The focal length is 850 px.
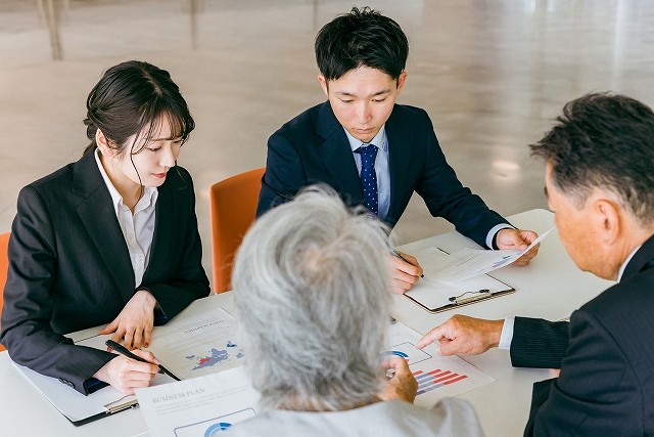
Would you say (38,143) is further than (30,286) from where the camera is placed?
Yes

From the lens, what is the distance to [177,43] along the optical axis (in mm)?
9867

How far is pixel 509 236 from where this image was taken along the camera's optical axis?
2.84 meters

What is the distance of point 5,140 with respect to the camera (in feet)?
20.9

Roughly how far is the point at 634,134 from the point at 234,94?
628 centimetres

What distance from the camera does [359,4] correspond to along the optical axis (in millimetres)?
13055

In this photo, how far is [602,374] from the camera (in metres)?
1.56

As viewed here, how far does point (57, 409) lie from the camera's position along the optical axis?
1.94 metres

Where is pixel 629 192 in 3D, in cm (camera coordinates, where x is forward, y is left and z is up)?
(159, -57, 5)

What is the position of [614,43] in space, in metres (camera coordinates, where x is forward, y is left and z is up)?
(10.35, -3.50, 2.13)

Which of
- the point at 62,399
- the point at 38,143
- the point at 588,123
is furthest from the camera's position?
the point at 38,143

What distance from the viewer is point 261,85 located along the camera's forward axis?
799cm

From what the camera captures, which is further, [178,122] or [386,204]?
[386,204]

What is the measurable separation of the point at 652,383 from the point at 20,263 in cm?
159

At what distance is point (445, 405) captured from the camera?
1.46m

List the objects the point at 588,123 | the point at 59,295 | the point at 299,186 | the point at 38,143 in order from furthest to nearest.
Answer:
the point at 38,143 → the point at 299,186 → the point at 59,295 → the point at 588,123

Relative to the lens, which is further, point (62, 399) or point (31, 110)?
point (31, 110)

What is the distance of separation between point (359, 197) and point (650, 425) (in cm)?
160

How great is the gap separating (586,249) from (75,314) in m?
1.44

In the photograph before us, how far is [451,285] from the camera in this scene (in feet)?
8.47

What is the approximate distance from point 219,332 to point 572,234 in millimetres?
1009

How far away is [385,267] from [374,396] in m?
0.20

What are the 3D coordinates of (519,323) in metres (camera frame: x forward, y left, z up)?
(2.18, -0.49, -0.27)
